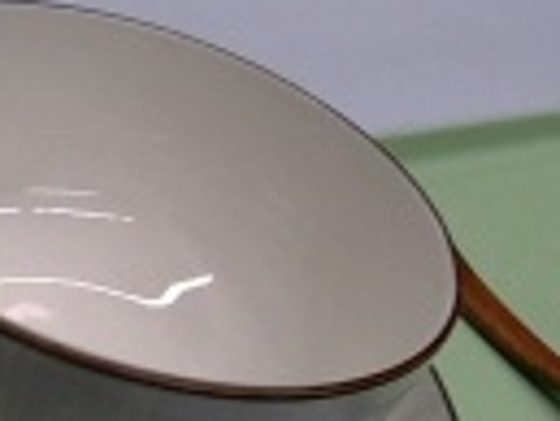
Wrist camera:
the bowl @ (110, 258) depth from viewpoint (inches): 8.1
